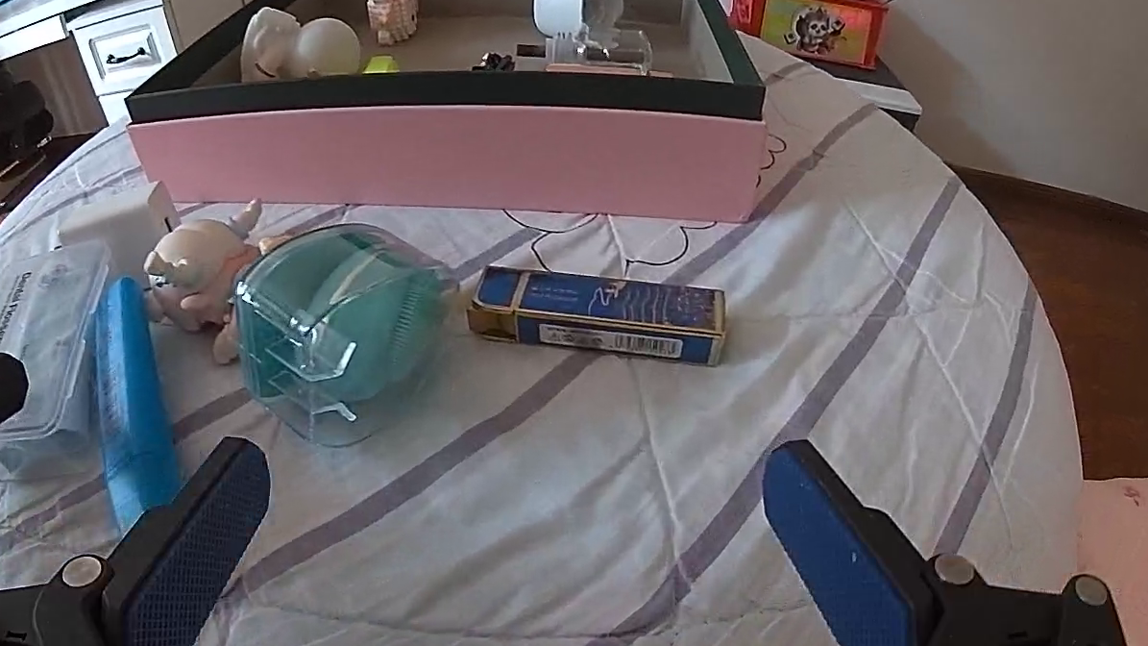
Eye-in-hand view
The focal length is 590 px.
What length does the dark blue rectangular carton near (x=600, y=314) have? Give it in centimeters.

8.0cm

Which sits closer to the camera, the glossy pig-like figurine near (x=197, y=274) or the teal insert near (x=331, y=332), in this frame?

The teal insert

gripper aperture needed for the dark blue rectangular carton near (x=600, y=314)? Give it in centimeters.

2.3cm

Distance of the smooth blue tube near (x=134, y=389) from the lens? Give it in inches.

5.9in

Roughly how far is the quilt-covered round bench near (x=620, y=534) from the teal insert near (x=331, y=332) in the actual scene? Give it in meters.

0.089m

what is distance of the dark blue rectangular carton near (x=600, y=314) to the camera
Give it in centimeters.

17.9cm

